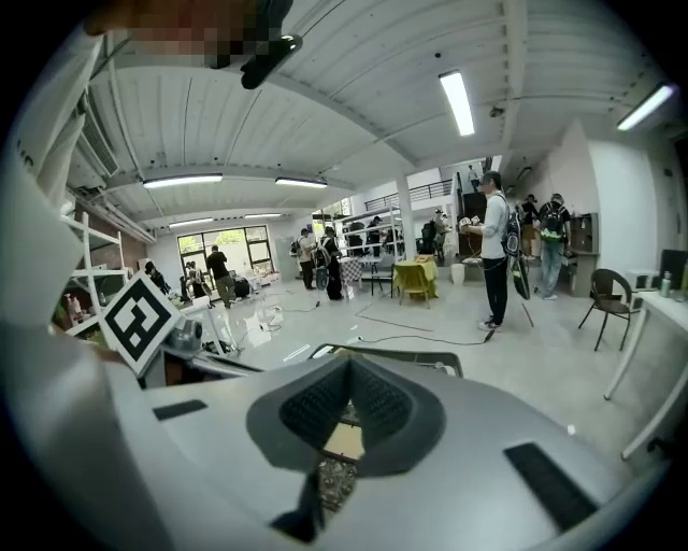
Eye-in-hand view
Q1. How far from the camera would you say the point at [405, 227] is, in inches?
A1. Approximately 147.0 inches.

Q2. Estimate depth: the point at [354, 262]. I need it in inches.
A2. Approximately 142.5 inches.

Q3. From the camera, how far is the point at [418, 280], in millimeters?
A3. Approximately 2406 millimeters.

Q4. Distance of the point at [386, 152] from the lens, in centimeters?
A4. Approximately 272.5 centimeters.

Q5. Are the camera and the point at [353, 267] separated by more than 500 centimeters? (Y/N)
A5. N.

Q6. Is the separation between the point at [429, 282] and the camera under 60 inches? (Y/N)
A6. N.

